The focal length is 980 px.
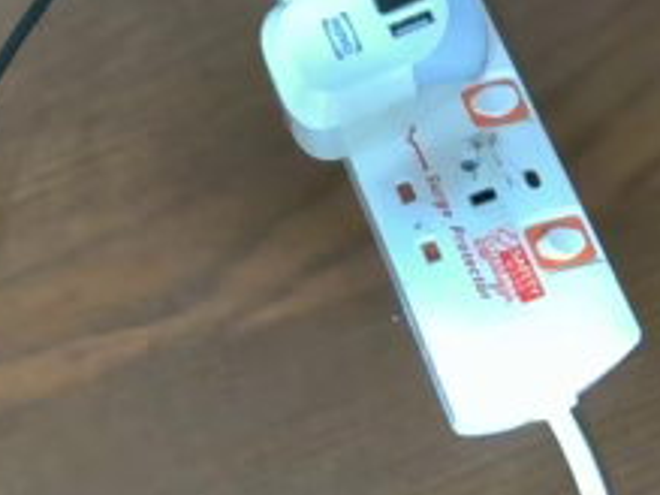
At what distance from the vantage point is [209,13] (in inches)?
15.45

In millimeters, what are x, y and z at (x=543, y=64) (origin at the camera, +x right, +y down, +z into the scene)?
(77, -65, 376)

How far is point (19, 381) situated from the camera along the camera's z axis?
34.5 cm

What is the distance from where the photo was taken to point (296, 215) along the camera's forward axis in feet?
1.18

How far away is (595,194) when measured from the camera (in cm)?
35.7

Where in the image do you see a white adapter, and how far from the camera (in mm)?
(339, 16), 320 mm

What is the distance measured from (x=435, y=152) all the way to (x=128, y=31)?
138 millimetres

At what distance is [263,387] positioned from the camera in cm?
33.8

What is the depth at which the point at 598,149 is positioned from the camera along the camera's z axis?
14.29 inches

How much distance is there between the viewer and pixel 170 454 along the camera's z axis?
0.33 m

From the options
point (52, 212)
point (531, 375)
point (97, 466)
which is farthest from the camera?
point (52, 212)

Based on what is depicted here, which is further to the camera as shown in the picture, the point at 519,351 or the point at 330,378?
the point at 330,378

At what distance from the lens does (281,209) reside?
1.185ft

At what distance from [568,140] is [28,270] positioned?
202mm

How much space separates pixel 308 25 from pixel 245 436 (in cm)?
13.7

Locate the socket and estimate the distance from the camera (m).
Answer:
(474, 179), 0.334 m

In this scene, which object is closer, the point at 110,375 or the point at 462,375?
the point at 462,375

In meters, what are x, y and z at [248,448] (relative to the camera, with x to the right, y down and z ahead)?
(-0.028, 0.069, 0.331)

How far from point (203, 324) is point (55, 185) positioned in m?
0.08
